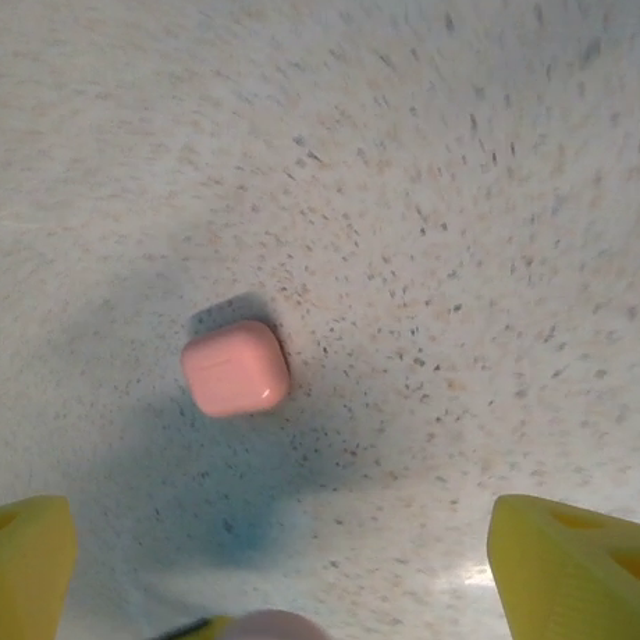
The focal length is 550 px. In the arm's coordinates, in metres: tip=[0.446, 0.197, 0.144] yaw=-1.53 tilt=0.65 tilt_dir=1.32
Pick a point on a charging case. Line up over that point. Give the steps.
Charging case: at (235, 369)
Where the gripper would land: (499, 325)
Error right in the picture ≈ -0.110 m
Error up in the picture ≈ -0.035 m
Picture right, in the arm's axes = (cos(yaw), sin(yaw)) = (cos(-1.53), sin(-1.53)) = (0.041, -0.999)
Picture up, in the arm's axes = (-sin(yaw), cos(yaw)) = (0.999, 0.041)
Move = error right × picture right + error up × picture up = -0.110 × (0.041, -0.999) + (-0.035) × (0.999, 0.041) = (-0.039, 0.108) m
New position = tip + move = (0.446, 0.197) + (-0.039, 0.108) = (0.407, 0.305) m
Length of the move = √((-0.039)² + 0.108²) = 0.115 m
Lined up already (within 0.02 m)? 0.115 ≥ 0.02, so no
